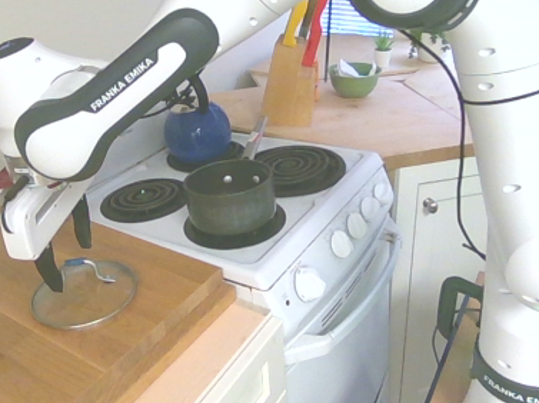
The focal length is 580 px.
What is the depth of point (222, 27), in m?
0.58
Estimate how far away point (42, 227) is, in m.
0.75
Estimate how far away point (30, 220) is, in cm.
72.4
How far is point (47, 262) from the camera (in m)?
0.79
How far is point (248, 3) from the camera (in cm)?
57.8
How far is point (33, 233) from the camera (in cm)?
73.1
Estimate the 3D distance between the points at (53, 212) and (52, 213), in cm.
0.4
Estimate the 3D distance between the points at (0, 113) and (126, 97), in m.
0.20
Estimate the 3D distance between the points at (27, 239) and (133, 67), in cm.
28.7
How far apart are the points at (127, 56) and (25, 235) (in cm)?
28.6
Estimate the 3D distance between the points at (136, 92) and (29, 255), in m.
0.28
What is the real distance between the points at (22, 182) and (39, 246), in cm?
8.7
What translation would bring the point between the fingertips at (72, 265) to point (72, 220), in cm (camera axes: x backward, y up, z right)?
-0.8, 6.6, -0.2
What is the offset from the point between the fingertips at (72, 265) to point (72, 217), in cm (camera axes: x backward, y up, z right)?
-0.4, 7.0, -0.1
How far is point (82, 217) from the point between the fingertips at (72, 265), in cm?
7.3
